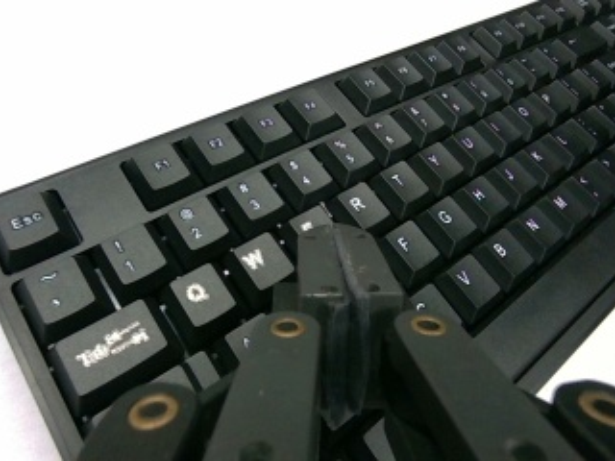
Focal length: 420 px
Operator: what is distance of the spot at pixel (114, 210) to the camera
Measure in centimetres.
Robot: 11.5 centimeters
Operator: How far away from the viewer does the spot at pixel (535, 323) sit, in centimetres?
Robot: 12.8 centimeters
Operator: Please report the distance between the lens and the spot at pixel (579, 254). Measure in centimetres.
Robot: 14.4 centimeters
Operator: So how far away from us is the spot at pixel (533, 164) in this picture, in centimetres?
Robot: 16.1 centimeters
